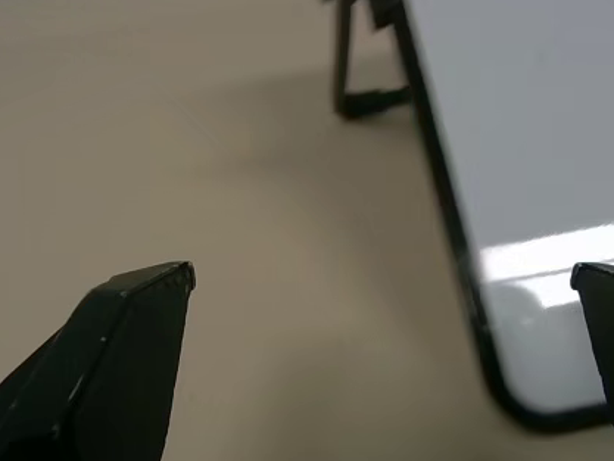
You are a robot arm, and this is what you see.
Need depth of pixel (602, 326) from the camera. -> Looks like 9.2 cm.
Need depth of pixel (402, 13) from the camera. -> Looks like 14.4 cm.
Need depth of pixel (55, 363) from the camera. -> Looks like 6.6 cm.
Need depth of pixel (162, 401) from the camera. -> Looks like 8.6 cm.
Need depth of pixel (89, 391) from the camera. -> Looks like 6.4 cm.
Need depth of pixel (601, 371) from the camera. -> Looks like 9.2 cm.
